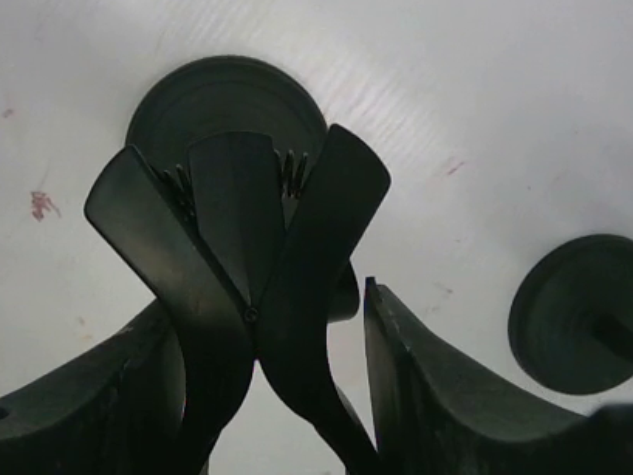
Operator: which of the spot at 531,423 and the spot at 133,126 does the camera see from farther away
Robot: spot at 133,126
Operator: For this image, determine the depth of the spot at 20,102. (in inches)
Robot: 11.7
Operator: I'm trying to tell which is farther from the camera, the spot at 618,331 or the spot at 0,401.
Robot: spot at 618,331
Operator: How far away from the viewer does the spot at 104,317 sit (inches)?
Robot: 13.5
Operator: what depth is the spot at 33,268 at
(in inches)
Robot: 12.8
Operator: From the spot at 133,126, how far is the spot at 20,102 (inches)?
Robot: 2.2
